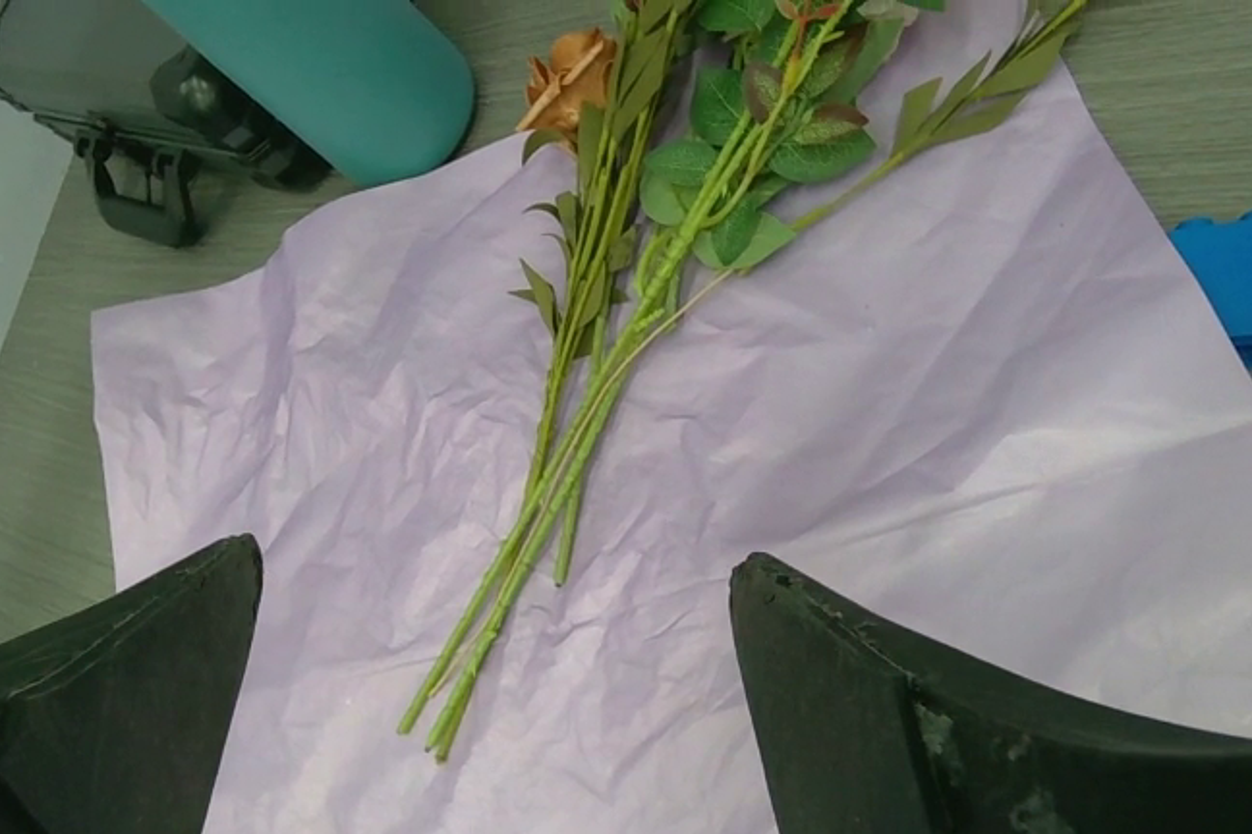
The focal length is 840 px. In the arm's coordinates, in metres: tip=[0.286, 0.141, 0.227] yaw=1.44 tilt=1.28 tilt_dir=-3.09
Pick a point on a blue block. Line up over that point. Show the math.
Blue block: at (1245, 255)
Spot straight below the gripper: (786, 671)
Gap right in the picture ~ 0.159 m
Gap up in the picture ~ 0.113 m
Picture right, in the arm's axes = (cos(yaw), sin(yaw)) = (cos(1.44), sin(1.44)) = (0.130, 0.991)
Picture up, in the arm's axes = (-sin(yaw), cos(yaw)) = (-0.991, 0.130)
Move = gap right * picture right + gap up * picture up = 0.159 * (0.130, 0.991) + 0.113 * (-0.991, 0.130) = (-0.091, 0.172) m
New position = tip + move = (0.286, 0.141) + (-0.091, 0.172) = (0.195, 0.313) m
Length of the move = sqrt((-0.091)**2 + 0.172**2) = 0.195 m
Lined up before moving (within 0.02 m)? 0.195 >= 0.02, so no
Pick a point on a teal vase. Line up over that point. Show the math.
Teal vase: at (350, 68)
Spot straight below the gripper: (786, 671)
Gap right in the picture ~ -0.159 m
Gap up in the picture ~ 0.296 m
Picture right, in the arm's axes = (cos(yaw), sin(yaw)) = (cos(1.44), sin(1.44)) = (0.130, 0.991)
Picture up, in the arm's axes = (-sin(yaw), cos(yaw)) = (-0.991, 0.130)
Move = gap right * picture right + gap up * picture up = -0.159 * (0.130, 0.991) + 0.296 * (-0.991, 0.130) = (-0.314, -0.119) m
New position = tip + move = (0.286, 0.141) + (-0.314, -0.119) = (-0.028, 0.022) m
Length of the move = sqrt((-0.314)**2 + (-0.119)**2) = 0.336 m
Lined up before moving (within 0.02 m)? 0.336 >= 0.02, so no
